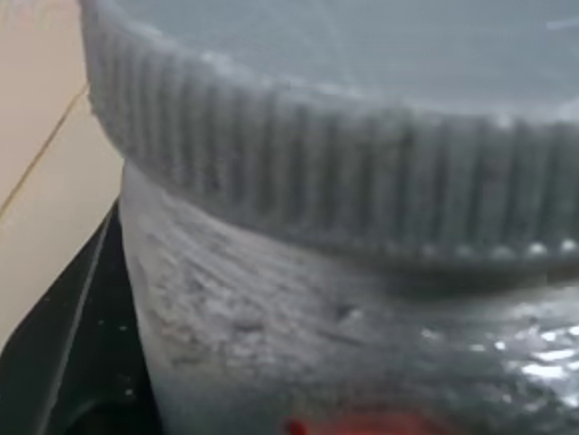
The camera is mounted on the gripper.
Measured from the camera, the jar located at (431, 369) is 0.05 m away.
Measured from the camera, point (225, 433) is 0.06 m away.
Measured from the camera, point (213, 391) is 0.06 m away.
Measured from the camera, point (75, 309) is 0.07 m away.
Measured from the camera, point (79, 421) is 0.06 m away.
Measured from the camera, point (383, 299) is 0.05 m away.
